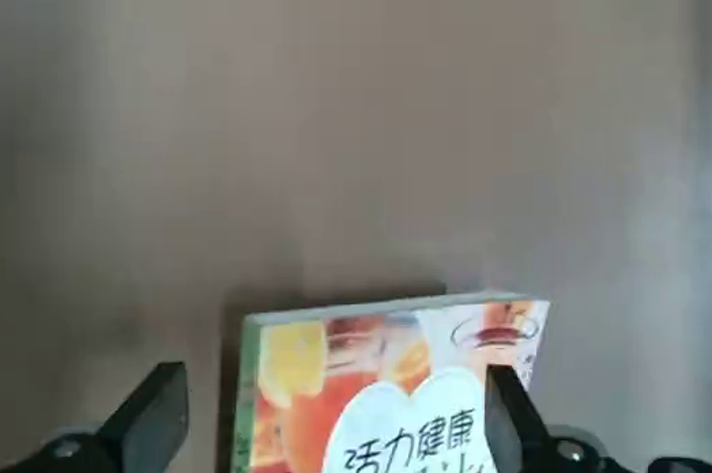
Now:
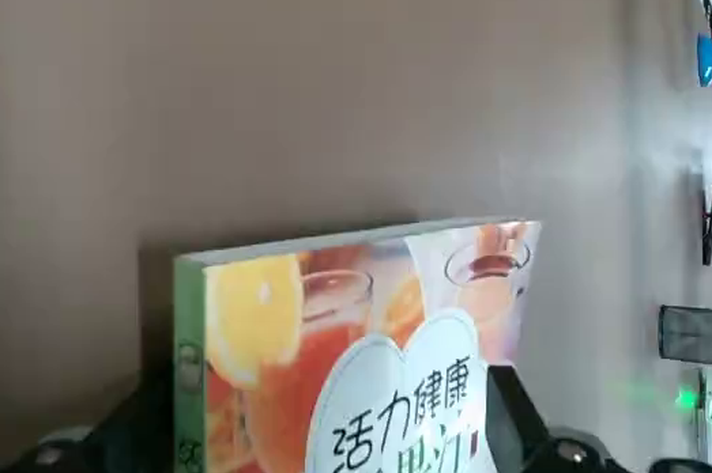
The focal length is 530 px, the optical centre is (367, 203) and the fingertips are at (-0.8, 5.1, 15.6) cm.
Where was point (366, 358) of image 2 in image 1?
[376, 399]
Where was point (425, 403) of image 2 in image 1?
[428, 441]
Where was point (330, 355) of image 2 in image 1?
[347, 393]
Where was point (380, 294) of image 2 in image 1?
[392, 352]
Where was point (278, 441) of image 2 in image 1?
[302, 449]
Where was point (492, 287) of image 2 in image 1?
[498, 353]
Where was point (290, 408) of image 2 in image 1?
[313, 428]
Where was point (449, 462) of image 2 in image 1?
out of view
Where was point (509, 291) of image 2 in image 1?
[517, 357]
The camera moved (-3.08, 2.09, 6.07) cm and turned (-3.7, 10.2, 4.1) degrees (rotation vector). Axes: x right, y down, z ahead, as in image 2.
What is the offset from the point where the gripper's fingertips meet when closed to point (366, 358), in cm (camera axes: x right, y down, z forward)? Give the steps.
In image 1: (376, 399)
Lens distortion: small
With the camera's turn undone = (376, 399) rotated by (3.7, -10.2, -4.1) degrees = (295, 365)
Shift in x = 295 - 366 = -71 px
Pixels from centre = 295 - 367 = -72 px
Depth = (focal length * move right - pixels from centre * move ahead) / shift = (530 * (-3.08) - (-72) * 6.07) / (-71) = (-1632.4 - (-437.04)) / (-71) = -1195.36 / (-71) = 16.8 cm
Right of the camera = (x - centre x) * depth / focal length = (366 - 367) * 16.8 / 530 = 0.0 cm
Down from the camera = (y - centre y) * depth / focal length = (358 - 203) * 16.8 / 530 = 4.9 cm
From the fingertips = (right, down, depth) - fingertips = (0.0, 4.9, 16.8) - (-0.8, 5.1, 15.6) = (0.8, -0.2, 1.2) cm
Would closing now pinch that exact spot? maybe
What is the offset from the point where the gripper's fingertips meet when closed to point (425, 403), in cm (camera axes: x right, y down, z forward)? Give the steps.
In image 1: (428, 441)
Lens distortion: small
With the camera's turn undone = (428, 441) rotated by (3.7, -10.2, -4.1) degrees = (348, 398)
Shift in x = 348 - 425 = -77 px
Pixels from centre = 348 - 367 = -19 px
Depth = (focal length * move right - pixels from centre * move ahead) / shift = (530 * (-3.08) - (-19) * 6.07) / (-77) = (-1632.4 - (-115.33)) / (-77) = -1517.07 / (-77) = 19.7 cm
Right of the camera = (x - centre x) * depth / focal length = (425 - 367) * 19.7 / 530 = 2.2 cm
Down from the camera = (y - centre y) * depth / focal length = (403 - 203) * 19.7 / 530 = 7.4 cm
From the fingertips = (right, down, depth) - fingertips = (2.2, 7.4, 19.7) - (-0.8, 5.1, 15.6) = (3.0, 2.3, 4.1) cm
Would closing now pinch that exact spot? no
